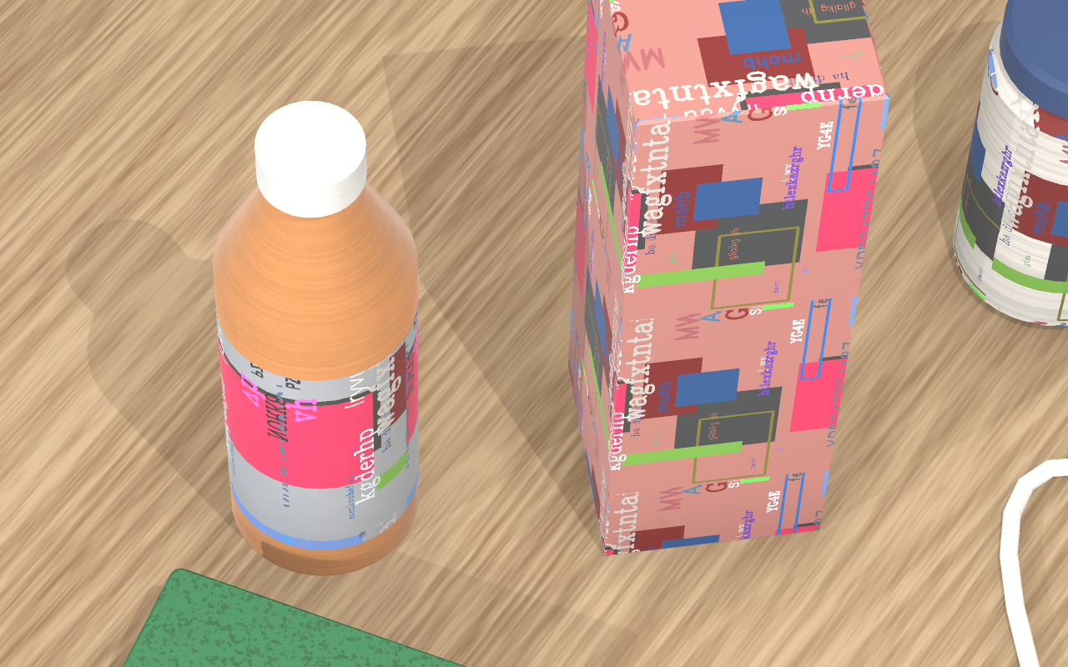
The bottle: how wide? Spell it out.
six centimetres

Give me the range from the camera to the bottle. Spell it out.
one hundred three centimetres

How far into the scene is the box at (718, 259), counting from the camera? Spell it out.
one hundred two centimetres

